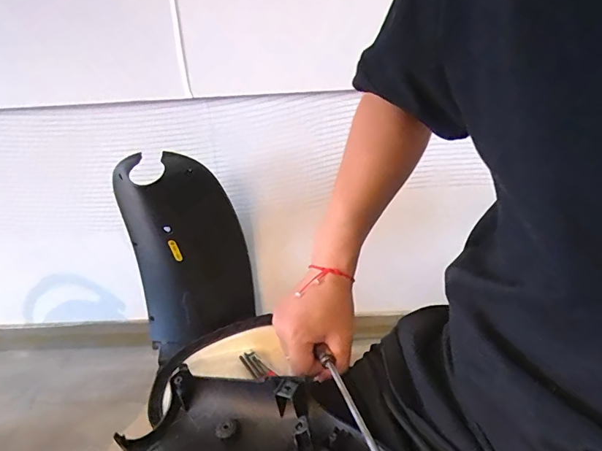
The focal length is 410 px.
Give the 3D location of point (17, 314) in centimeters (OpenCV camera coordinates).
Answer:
(-79.2, 24.9, 115.7)

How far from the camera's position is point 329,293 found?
0.413 metres

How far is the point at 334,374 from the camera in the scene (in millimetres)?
379

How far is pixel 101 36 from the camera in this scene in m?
0.683

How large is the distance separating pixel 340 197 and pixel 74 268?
987 millimetres

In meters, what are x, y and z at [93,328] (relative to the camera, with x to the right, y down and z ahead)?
(-0.599, 0.297, 1.194)

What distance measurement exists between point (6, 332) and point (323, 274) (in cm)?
118.6

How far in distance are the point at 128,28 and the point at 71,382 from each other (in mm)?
907

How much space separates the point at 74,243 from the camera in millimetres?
1094

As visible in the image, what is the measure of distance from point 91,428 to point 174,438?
2.381ft

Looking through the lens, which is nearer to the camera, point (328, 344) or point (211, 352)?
point (328, 344)

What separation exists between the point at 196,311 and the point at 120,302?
28.9 centimetres

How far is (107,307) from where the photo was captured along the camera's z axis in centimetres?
120.8

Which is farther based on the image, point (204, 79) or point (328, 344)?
point (204, 79)

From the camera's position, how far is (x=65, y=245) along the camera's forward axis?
108.8 cm

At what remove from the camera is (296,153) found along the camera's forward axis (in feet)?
3.411

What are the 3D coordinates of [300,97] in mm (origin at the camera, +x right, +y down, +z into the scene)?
(-1, -308, 993)

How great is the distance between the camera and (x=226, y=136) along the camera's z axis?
1013 millimetres

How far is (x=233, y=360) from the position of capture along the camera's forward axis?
102.3 cm

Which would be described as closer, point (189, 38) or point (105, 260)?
point (189, 38)

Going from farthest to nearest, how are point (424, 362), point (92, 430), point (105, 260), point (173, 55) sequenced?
point (105, 260)
point (173, 55)
point (92, 430)
point (424, 362)

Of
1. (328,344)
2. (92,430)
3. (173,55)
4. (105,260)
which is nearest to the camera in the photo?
(328,344)

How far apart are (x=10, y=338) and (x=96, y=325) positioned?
0.250m
